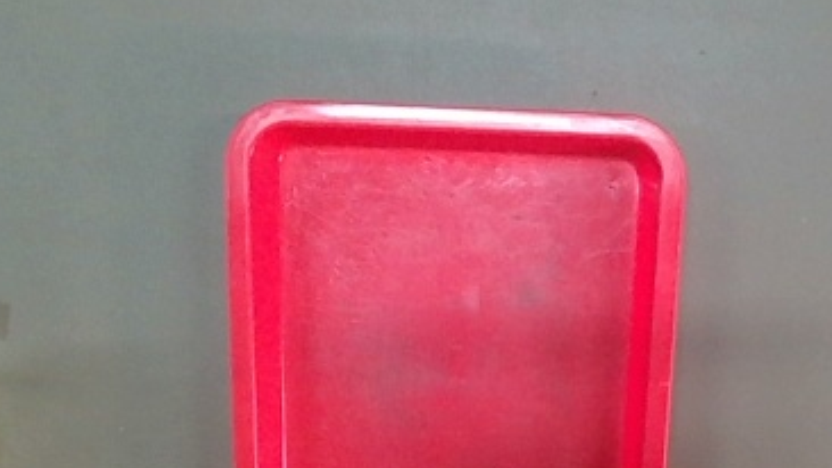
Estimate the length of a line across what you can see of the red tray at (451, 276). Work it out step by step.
True size ~ 26.1 cm
Edges: (235, 367), (669, 380)
Size in pixels = sqrt((669 - 235)**2 + (380 - 367)**2) = 434 px
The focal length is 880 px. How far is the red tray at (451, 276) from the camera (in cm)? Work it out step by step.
Depth = focal length * true size / size in pixels = 880 * 26.1 / 434 = 52.9 cm
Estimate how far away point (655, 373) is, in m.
0.531
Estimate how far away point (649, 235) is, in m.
0.530
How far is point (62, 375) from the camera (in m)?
0.558
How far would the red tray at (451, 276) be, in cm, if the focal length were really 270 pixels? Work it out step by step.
Depth = focal length * true size / size in pixels = 270 * 26.1 / 434 = 16.2 cm
